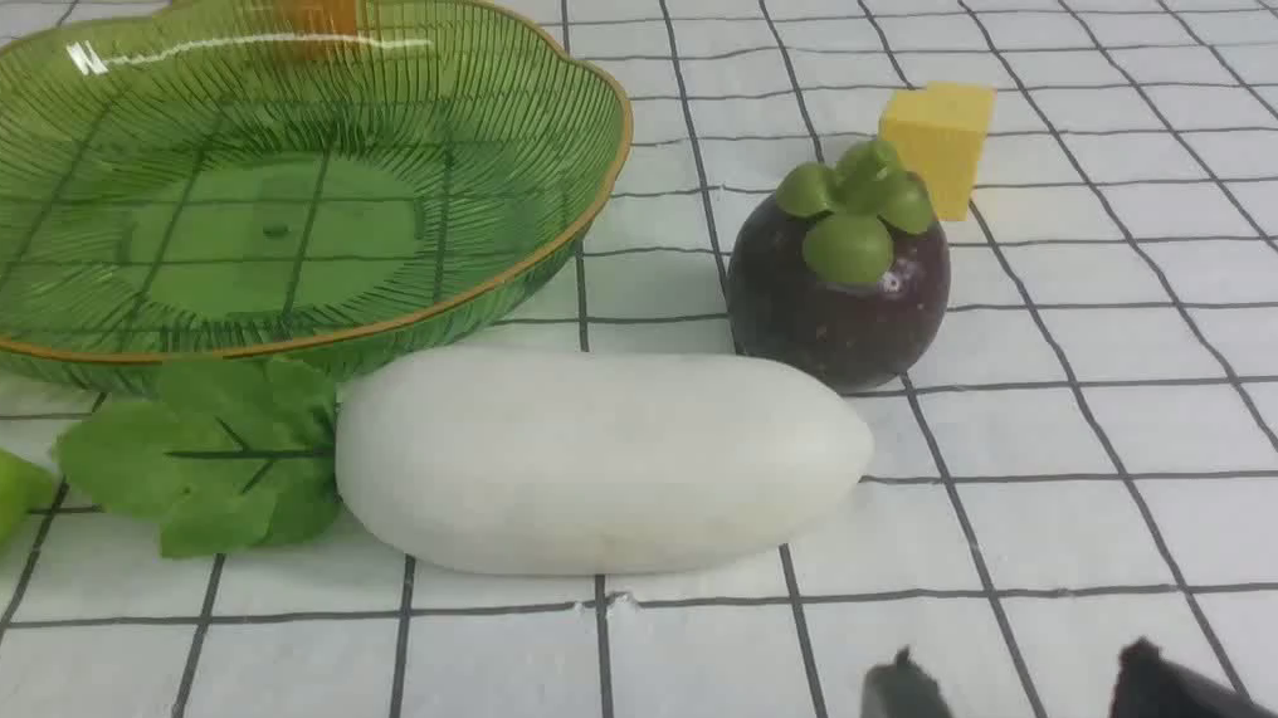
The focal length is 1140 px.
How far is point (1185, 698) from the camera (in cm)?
10.3
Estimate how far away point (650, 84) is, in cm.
49.9
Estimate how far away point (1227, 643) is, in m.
0.270
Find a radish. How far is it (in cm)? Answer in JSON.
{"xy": [518, 460], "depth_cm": 26.2}
